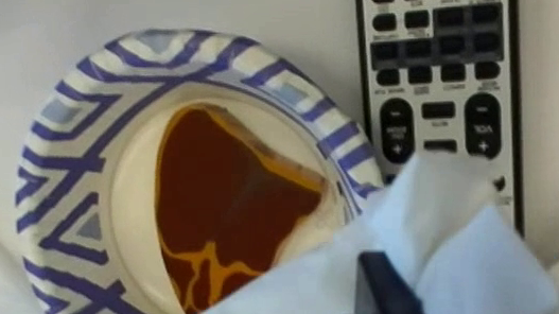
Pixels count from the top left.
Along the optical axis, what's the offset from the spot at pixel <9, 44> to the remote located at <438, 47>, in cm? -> -6.6
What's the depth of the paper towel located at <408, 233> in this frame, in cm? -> 15.3
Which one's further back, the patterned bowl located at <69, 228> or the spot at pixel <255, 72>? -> patterned bowl located at <69, 228>
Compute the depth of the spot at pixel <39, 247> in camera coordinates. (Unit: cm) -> 28.1
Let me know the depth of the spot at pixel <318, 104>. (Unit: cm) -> 23.8
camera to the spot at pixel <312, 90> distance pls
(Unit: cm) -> 23.8
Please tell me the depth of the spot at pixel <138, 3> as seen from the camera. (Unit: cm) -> 30.4
